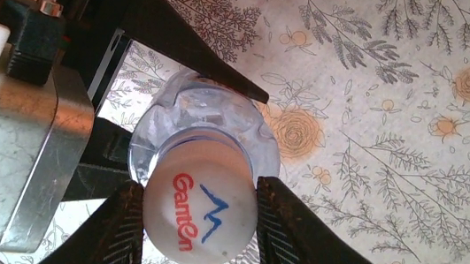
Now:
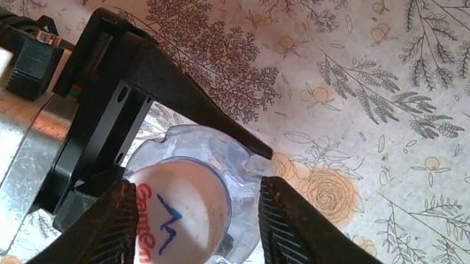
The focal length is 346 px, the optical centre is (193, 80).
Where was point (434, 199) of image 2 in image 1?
[384, 135]
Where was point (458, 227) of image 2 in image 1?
[399, 157]
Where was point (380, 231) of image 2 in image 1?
[336, 162]
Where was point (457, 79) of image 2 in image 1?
[421, 30]
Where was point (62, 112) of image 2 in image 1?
moved
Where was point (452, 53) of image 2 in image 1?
[422, 5]
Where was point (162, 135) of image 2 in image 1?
[136, 73]
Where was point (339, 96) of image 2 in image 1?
[316, 41]
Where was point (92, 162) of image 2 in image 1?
hidden
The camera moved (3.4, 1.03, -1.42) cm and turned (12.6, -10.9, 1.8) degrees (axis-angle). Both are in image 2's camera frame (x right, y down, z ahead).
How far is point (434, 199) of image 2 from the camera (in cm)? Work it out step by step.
In image 1: (384, 135)
Lens distortion: small
Without the rotation = (384, 135) rotated by (-12.6, 10.9, -1.8) degrees = (502, 223)
Disparity in x = 502 − 434 = 68 px
Pixels from centre = 502 − 193 = 309 px
Depth = (focal length × move right − pixels from centre × move ahead) ÷ disparity = (346 × 3.4 − 309 × (-1.42)) ÷ 68 = (1176.4 − (-438.78)) ÷ 68 = 1615.18 ÷ 68 = 23.8 cm
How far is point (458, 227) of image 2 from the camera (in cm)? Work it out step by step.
In image 1: (399, 157)
Lens distortion: small
Without the rotation = (399, 157) rotated by (-12.6, 10.9, -1.8) degrees = (530, 253)
Disparity in x = 530 − 458 = 72 px
Pixels from centre = 530 − 193 = 337 px
Depth = (focal length × move right − pixels from centre × move ahead) ÷ disparity = (346 × 3.4 − 337 × (-1.42)) ÷ 72 = (1176.4 − (-478.54)) ÷ 72 = 1654.94 ÷ 72 = 23.0 cm
